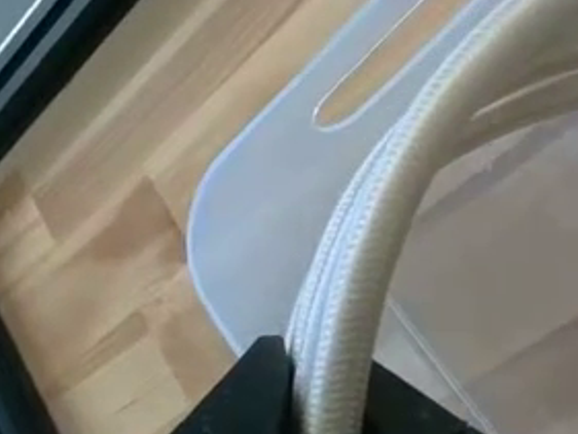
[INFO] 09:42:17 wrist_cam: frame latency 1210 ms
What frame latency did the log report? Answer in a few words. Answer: 1210 ms
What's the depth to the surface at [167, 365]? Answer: Roughly 264 millimeters.
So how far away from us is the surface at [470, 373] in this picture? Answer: 209 millimeters.
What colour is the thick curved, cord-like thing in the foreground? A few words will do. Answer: Off-white or cream
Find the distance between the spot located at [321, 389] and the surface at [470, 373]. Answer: Estimated: 140 millimeters.
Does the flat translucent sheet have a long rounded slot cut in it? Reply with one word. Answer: Yes
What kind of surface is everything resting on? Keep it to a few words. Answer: A light wooden surface
